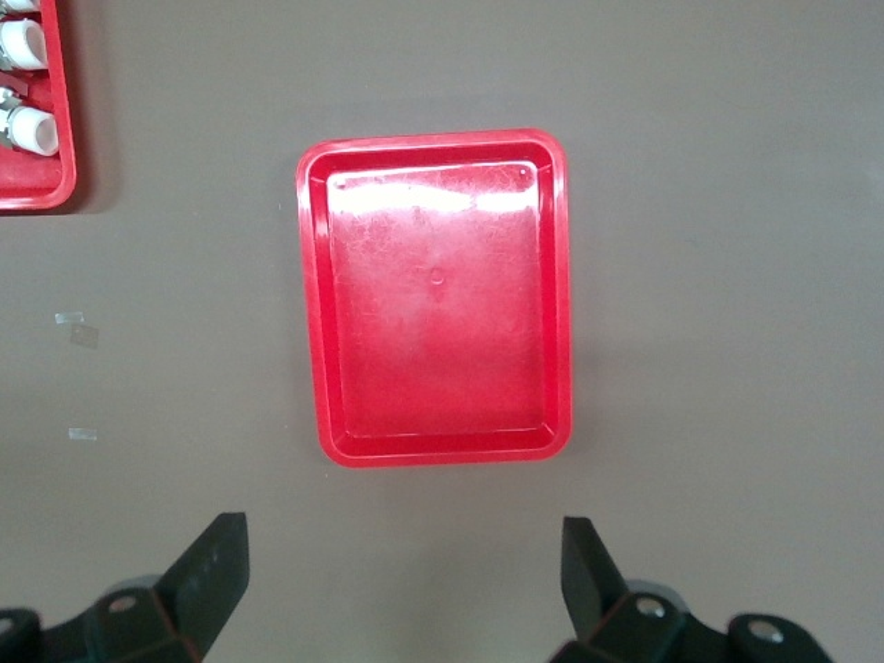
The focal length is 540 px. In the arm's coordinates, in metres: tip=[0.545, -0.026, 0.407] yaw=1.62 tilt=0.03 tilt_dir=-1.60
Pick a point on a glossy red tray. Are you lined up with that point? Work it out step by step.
Glossy red tray: pixel (434, 235)
Where the gripper would land: (443, 345)
Gap right in the picture ≈ -0.007 m
Gap up in the picture ≈ 0.116 m
Picture right, in the arm's axes = (cos(yaw), sin(yaw)) = (cos(1.62), sin(1.62)) = (-0.049, 0.999)
Picture up, in the arm's axes = (-sin(yaw), cos(yaw)) = (-0.999, -0.049)
Move = gap right × picture right + gap up × picture up = -0.007 × (-0.049, 0.999) + 0.116 × (-0.999, -0.049) = (-0.116, -0.013) m
New position = tip + move = (0.545, -0.026) + (-0.116, -0.013) = (0.429, -0.039) m
Length of the move = √((-0.116)² + (-0.013)²) = 0.117 m
Lined up (within 0.02 m)? 0.117 ≥ 0.02, so no
